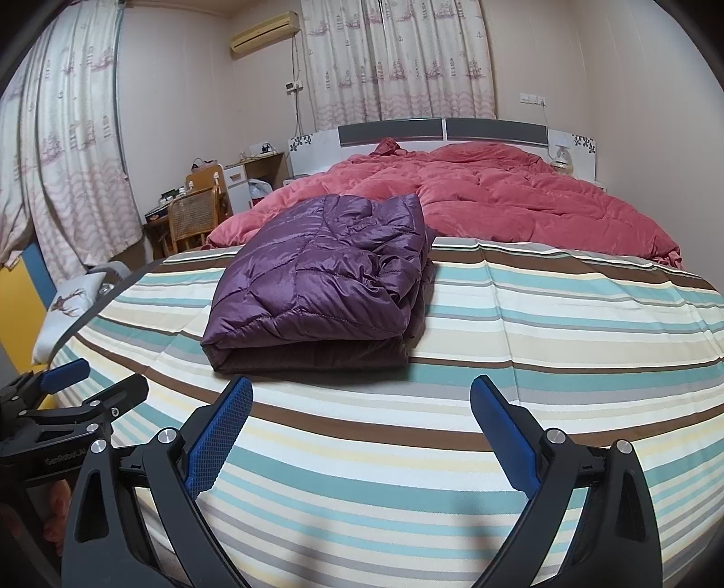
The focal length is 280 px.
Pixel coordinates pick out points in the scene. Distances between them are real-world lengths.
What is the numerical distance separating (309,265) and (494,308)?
225 millimetres

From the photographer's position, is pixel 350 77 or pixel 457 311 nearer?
pixel 457 311

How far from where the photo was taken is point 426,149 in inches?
79.20

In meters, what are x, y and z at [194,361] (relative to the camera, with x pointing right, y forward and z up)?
(-0.216, 0.309, -0.074)

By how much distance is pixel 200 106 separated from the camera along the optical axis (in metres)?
1.765

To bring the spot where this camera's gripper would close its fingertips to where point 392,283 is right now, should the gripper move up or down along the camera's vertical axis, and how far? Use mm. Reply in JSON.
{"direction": "up", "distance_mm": 54}

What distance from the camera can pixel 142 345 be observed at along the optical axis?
0.352 m

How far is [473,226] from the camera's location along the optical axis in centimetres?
59.9

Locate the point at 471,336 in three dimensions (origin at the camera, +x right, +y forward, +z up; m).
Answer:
(0.118, 0.286, -0.035)

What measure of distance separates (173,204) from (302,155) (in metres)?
1.399

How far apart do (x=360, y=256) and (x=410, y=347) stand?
0.347ft

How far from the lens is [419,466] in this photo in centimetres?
17.8

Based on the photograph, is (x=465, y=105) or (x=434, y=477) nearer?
(x=434, y=477)

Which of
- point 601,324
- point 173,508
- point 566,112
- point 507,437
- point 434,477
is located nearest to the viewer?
point 173,508

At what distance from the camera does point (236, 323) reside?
247 millimetres

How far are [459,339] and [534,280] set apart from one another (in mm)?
183

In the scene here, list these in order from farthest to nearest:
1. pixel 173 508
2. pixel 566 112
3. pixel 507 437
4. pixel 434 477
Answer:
pixel 566 112 > pixel 434 477 > pixel 507 437 > pixel 173 508

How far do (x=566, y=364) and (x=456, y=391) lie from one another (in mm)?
127

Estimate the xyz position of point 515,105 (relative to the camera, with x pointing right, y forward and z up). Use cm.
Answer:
(128.4, 164.9, 167.0)

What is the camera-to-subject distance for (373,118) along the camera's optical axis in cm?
202.6

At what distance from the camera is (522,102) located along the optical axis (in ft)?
5.284

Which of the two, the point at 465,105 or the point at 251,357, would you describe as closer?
the point at 251,357

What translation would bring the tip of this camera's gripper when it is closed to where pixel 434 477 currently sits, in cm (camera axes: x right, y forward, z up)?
(5.0, 3.8, -8.8)

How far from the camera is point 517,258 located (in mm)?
413

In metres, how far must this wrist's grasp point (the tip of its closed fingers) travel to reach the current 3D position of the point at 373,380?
0.131

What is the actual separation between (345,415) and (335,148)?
8.126 feet

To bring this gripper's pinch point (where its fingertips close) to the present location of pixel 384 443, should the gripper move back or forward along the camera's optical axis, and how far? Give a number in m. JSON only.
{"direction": "forward", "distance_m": 0.069}
